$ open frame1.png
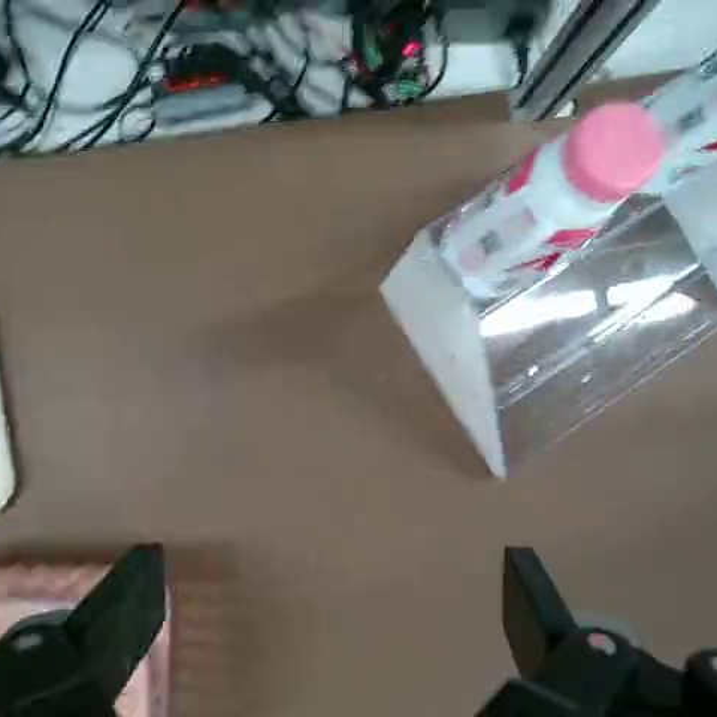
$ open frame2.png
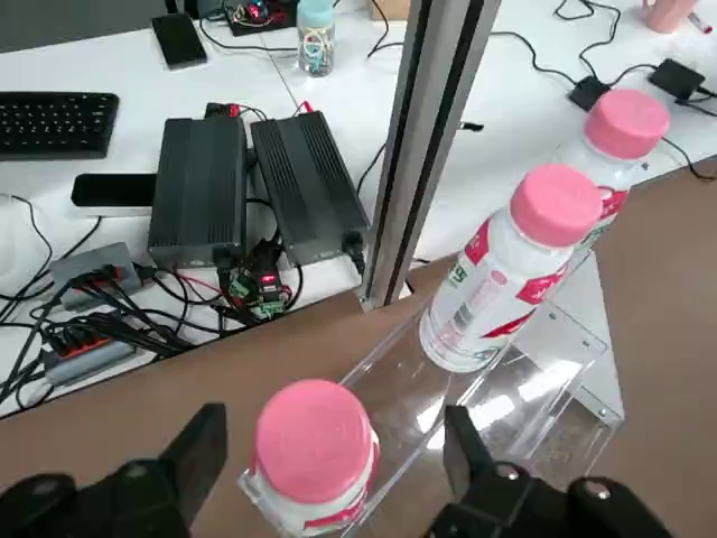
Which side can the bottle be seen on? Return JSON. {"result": "right"}
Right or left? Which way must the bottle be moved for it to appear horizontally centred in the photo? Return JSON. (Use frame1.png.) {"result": "left"}
